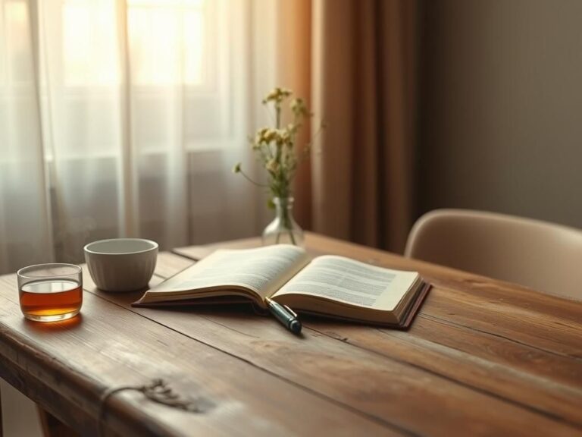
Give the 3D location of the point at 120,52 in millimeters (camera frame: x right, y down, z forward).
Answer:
(-466, -453, 2035)

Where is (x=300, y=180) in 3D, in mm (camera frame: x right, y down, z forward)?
(32, -129, 2551)

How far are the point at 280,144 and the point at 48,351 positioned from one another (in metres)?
0.69

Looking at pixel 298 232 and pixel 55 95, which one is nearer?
pixel 298 232

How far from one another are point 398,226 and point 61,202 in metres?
1.17

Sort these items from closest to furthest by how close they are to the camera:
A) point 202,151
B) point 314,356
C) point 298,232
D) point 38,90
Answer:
point 314,356 < point 298,232 < point 38,90 < point 202,151

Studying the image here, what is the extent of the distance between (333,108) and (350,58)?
0.18 meters

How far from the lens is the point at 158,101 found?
2.18m

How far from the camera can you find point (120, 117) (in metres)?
2.07

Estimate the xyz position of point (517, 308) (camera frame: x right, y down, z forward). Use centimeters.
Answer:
(38, 15, 125)

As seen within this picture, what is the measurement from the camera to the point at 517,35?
7.99 ft

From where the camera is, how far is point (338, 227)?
2.50 metres

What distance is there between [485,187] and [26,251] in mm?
1536

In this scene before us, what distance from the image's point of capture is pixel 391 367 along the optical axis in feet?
3.16

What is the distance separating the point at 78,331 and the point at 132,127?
1116 millimetres

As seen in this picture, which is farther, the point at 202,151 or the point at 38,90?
the point at 202,151

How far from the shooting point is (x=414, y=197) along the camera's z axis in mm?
2820

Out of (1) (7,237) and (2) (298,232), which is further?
(1) (7,237)

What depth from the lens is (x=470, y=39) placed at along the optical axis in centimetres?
258

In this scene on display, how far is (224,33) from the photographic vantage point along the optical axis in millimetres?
2273

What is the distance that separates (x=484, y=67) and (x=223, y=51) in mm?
911

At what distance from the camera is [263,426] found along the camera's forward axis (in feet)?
2.59

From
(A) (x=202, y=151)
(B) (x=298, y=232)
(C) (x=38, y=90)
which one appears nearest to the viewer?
(B) (x=298, y=232)
